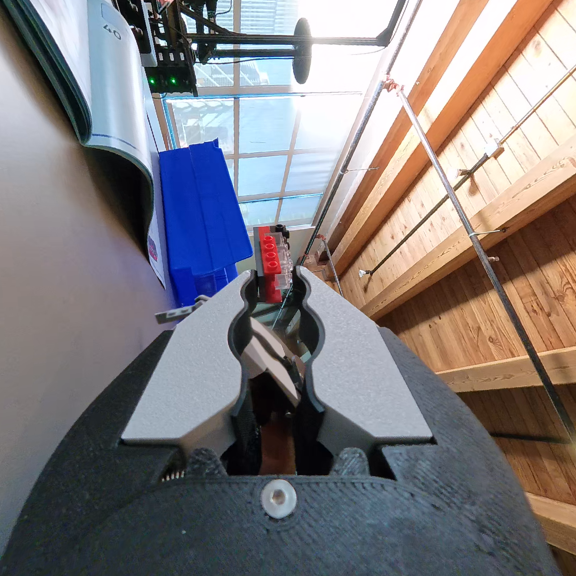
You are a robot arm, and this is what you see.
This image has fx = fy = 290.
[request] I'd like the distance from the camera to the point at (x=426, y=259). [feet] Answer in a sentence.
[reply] Measured from the camera, the point at (x=426, y=259) is 10.5 feet away.
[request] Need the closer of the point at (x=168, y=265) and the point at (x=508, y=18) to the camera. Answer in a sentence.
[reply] Measured from the camera, the closer of the point at (x=168, y=265) and the point at (x=508, y=18) is the point at (x=168, y=265).
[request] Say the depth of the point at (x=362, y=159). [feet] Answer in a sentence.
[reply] The point at (x=362, y=159) lies at roughly 12.9 feet from the camera.
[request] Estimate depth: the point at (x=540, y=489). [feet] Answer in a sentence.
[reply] In this image, the depth of the point at (x=540, y=489) is roughly 8.6 feet.
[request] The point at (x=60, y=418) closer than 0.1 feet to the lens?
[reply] no
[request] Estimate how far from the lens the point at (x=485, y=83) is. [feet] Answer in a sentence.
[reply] From the viewpoint of this photo, the point at (x=485, y=83) is 8.6 feet away.
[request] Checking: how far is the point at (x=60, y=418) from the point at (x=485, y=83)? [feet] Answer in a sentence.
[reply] The 3D distance between the point at (x=60, y=418) and the point at (x=485, y=83) comes to 11.6 feet.
